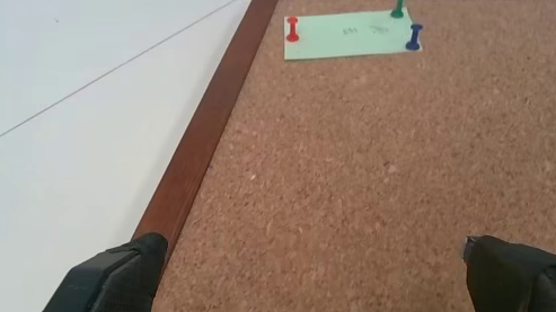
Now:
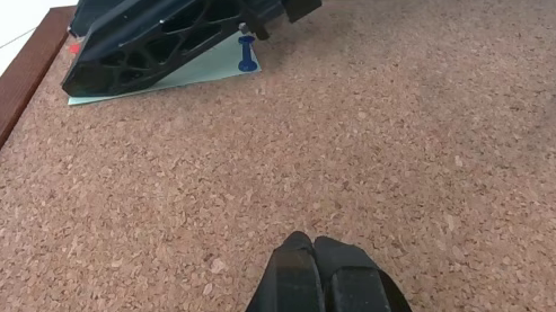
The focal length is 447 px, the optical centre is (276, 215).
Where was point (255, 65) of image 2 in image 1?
[418, 46]
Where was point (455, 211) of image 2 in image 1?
[552, 160]
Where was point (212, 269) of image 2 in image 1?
[389, 170]
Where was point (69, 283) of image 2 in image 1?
[301, 165]
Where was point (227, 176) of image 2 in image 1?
[397, 119]
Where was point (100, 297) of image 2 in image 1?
[321, 175]
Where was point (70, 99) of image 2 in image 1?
[285, 55]
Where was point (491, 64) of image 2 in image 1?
out of view
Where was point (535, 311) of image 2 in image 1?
out of view
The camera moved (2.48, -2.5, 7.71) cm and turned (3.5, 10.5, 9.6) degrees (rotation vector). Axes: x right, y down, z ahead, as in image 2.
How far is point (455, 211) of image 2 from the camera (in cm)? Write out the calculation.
In image 1: (552, 160)
Lens distortion: small
Without the rotation = (552, 160) rotated by (-3.5, -10.5, -9.6) degrees = (439, 156)
Disparity in y = 156 - 211 = -55 px
Pixels from centre = 156 - 215 = -59 px
Depth = (focal length * move down - pixels from centre * move ahead) / disparity = (447 * (-2.5) - (-59) * 7.71) / (-55) = (-1117.5 - (-454.89)) / (-55) = -662.61 / (-55) = 12.0 cm
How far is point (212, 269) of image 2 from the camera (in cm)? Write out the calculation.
In image 1: (389, 170)
Lens distortion: small
Without the rotation = (389, 170) rotated by (-3.5, -10.5, -9.6) degrees = (298, 187)
Disparity in x = 298 - 212 = 86 px
Pixels from centre = 298 - 276 = 22 px
Depth = (focal length * move right - pixels from centre * move ahead) / disparity = (447 * 2.48 - 22 * 7.71) / 86 = (1108.56 - 169.62) / 86 = 938.94 / 86 = 10.9 cm
